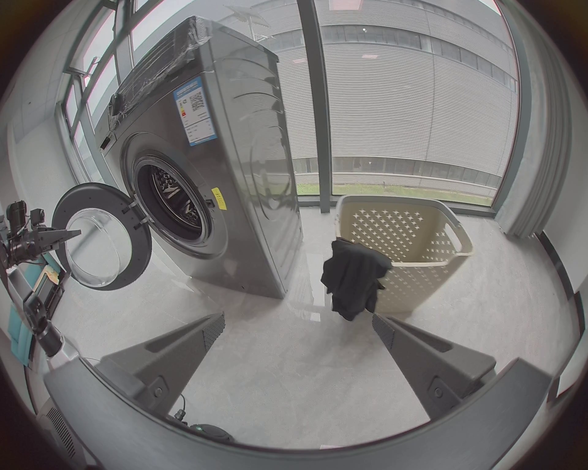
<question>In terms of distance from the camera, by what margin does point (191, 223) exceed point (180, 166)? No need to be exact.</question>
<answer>By about 27 cm.</answer>
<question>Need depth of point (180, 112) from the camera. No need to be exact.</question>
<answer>Somewhere near 20 cm.</answer>
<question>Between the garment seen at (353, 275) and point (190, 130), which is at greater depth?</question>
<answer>The garment seen at (353, 275) is the farther one.</answer>
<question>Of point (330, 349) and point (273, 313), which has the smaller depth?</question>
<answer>Point (330, 349) is closest.</answer>
